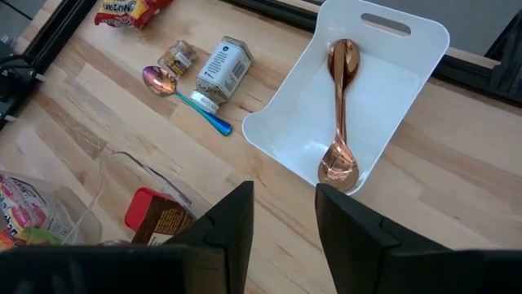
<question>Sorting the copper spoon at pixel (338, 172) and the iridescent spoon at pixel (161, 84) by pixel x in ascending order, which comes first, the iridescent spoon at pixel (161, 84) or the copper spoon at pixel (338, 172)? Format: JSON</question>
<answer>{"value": "the iridescent spoon"}</answer>
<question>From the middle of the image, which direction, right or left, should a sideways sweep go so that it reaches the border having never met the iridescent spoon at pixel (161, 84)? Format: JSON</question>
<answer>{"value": "right"}</answer>
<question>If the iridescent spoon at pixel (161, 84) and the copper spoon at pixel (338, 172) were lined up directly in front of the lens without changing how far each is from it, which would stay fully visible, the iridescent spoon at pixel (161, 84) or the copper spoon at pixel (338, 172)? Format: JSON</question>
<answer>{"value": "the copper spoon"}</answer>
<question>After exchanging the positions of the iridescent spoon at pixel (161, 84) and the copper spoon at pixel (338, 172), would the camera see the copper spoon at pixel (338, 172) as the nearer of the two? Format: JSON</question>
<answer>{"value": "no"}</answer>
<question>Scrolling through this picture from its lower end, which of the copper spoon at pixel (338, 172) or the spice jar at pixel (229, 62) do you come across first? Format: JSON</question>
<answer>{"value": "the copper spoon"}</answer>
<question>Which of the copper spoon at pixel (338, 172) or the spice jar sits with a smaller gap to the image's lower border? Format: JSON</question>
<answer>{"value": "the copper spoon"}</answer>
